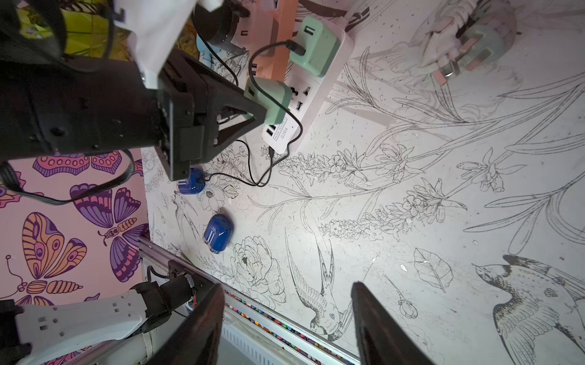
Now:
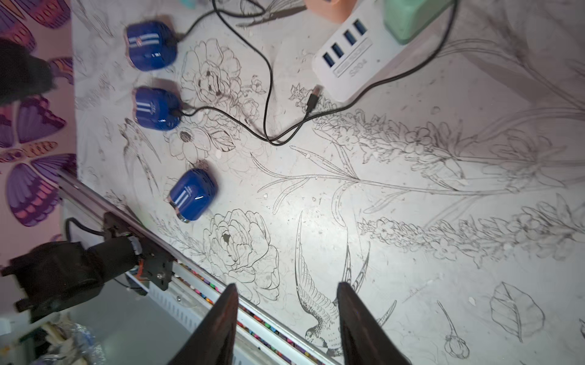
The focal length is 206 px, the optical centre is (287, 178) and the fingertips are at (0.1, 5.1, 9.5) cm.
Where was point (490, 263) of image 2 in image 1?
[403, 236]
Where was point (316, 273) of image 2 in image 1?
[304, 273]
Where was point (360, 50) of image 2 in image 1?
[282, 123]
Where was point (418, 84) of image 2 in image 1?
[325, 130]
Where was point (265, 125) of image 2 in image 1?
[251, 175]
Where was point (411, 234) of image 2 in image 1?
[351, 227]
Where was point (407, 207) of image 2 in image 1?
[343, 209]
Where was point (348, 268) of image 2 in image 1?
[322, 263]
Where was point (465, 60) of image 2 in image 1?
[344, 110]
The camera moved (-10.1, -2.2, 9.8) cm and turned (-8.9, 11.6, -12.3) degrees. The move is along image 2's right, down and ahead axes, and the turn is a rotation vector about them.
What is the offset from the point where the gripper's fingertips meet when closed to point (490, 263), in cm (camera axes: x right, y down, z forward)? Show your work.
Match in image 1: (403, 236)
Lens distortion: small
With the camera's turn undone = (403, 236) rotated by (8.9, -11.6, 12.3) degrees = (341, 216)
Parallax in x = 341 - 490 = -149 px
Pixels from centre = 341 - 287 = 54 px
Depth = (focal length · move right - pixels from centre · move ahead) / parallax = (206 · (-10.1) - 54 · 9.8) / (-149) = (-2080.6 - 529.2) / (-149) = -2609.8 / (-149) = 17.5 cm
Right of the camera ≈ 17.3 cm
Down from the camera ≈ 6.8 cm
From the fingertips = (right, down, depth) - fingertips = (17.3, 6.8, 17.5) - (0.1, 5.1, 9.5) = (17.2, 1.7, 8.0) cm
Between the fingers? no
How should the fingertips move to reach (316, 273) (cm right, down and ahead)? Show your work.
Match in image 1: (304, 273)
Lens distortion: small
With the camera's turn undone = (304, 273) rotated by (8.9, -11.6, 12.3) degrees = (246, 235)
Parallax in x = 246 - 316 = -70 px
Pixels from centre = 246 - 287 = -41 px
Depth = (focal length · move right - pixels from centre · move ahead) / parallax = (206 · (-10.1) - (-41) · 9.8) / (-70) = (-2080.6 - (-401.8)) / (-70) = -1678.8 / (-70) = 24.0 cm
Right of the camera ≈ 3.4 cm
Down from the camera ≈ 10.3 cm
From the fingertips = (right, down, depth) - fingertips = (3.4, 10.3, 24.0) - (0.1, 5.1, 9.5) = (3.3, 5.2, 14.5) cm
Between the fingers? no
